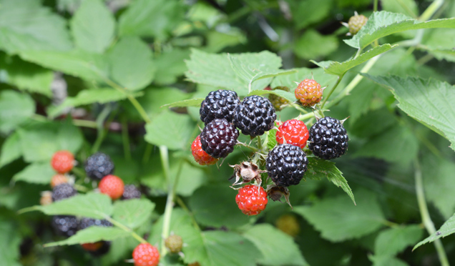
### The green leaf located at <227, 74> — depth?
Approximately 20.4 cm

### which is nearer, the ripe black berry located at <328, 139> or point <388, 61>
The ripe black berry located at <328, 139>

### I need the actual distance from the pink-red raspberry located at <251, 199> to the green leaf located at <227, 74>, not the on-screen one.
Approximately 6.7 cm

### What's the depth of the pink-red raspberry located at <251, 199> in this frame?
Approximately 15.5 cm

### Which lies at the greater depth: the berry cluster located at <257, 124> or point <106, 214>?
Point <106, 214>

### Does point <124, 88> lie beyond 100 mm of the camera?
Yes

